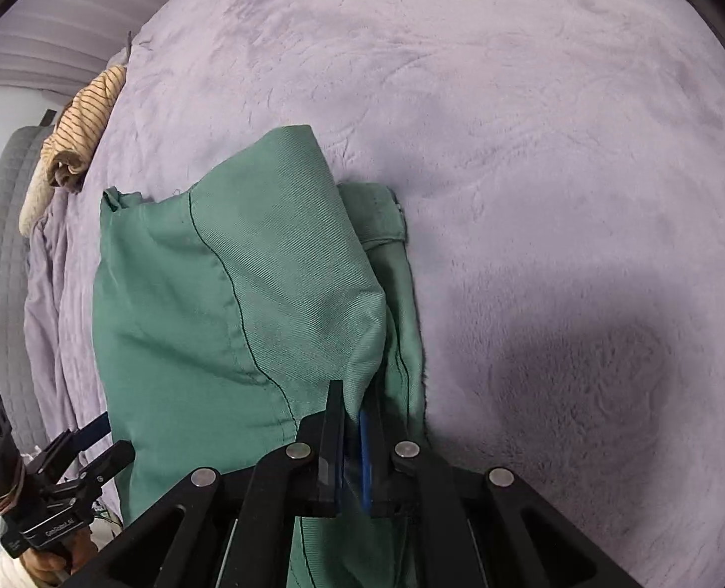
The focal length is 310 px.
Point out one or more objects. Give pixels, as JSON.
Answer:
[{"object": "green garment", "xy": [238, 292]}]

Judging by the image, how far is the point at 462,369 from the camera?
0.349 feet

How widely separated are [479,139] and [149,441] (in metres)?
0.250

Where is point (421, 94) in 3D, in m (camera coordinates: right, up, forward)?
(0.030, 0.098, 0.126)

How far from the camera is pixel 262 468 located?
6.5cm

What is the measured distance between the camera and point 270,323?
111 mm

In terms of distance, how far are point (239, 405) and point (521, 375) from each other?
11.8cm

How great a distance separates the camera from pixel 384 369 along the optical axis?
110 mm

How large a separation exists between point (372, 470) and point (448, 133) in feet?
0.439

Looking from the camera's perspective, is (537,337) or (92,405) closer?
(537,337)

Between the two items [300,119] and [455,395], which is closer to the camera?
[455,395]

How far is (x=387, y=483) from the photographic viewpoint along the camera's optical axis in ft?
0.220

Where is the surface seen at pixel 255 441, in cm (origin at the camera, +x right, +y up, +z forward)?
(-4.8, -6.7, 12.2)

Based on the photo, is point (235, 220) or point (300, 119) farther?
point (300, 119)

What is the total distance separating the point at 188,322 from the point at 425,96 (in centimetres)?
15.7

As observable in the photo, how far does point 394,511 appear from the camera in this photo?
0.062 m

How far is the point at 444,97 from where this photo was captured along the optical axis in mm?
122

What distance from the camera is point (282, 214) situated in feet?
0.333
